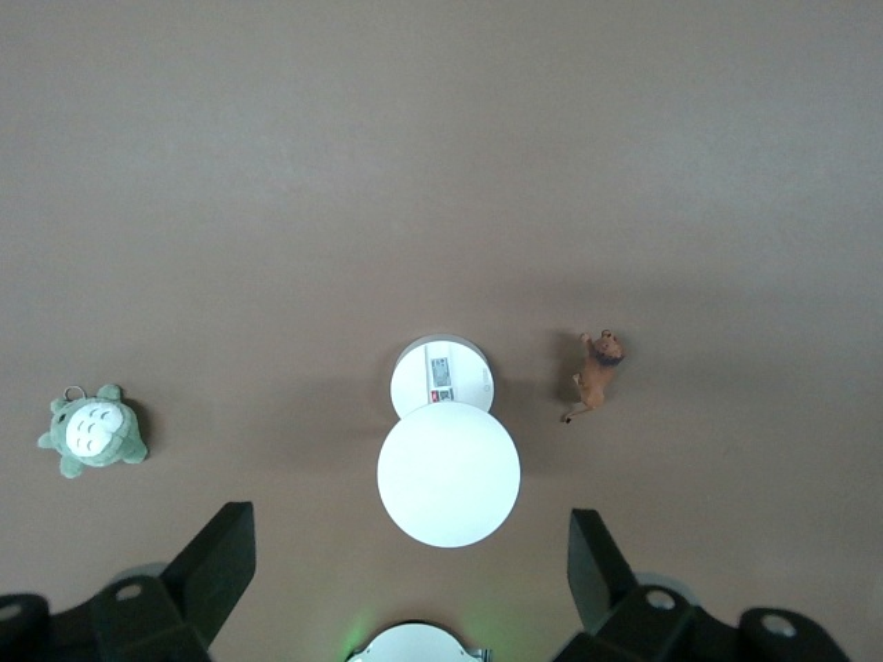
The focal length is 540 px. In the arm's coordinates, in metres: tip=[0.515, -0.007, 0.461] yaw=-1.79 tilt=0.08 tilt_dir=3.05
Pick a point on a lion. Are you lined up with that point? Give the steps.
Lion: at (604, 352)
Where the gripper would land: (433, 326)
Offset right in the picture ≈ 0.181 m
Offset up in the picture ≈ -0.022 m
Picture right, in the arm's axes = (cos(yaw), sin(yaw)) = (cos(-1.79), sin(-1.79)) = (-0.217, -0.976)
Picture up, in the arm's axes = (-sin(yaw), cos(yaw)) = (0.976, -0.217)
Move = offset right × picture right + offset up × picture up = 0.181 × (-0.217, -0.976) + (-0.022) × (0.976, -0.217) = (-0.061, -0.172) m
Target = tip + move = (0.515, -0.007) + (-0.061, -0.172) = (0.454, -0.179) m
Distance to move = √((-0.061)² + (-0.172)²) = 0.182 m
Lined up (within 0.02 m)? 0.182 ≥ 0.02, so no
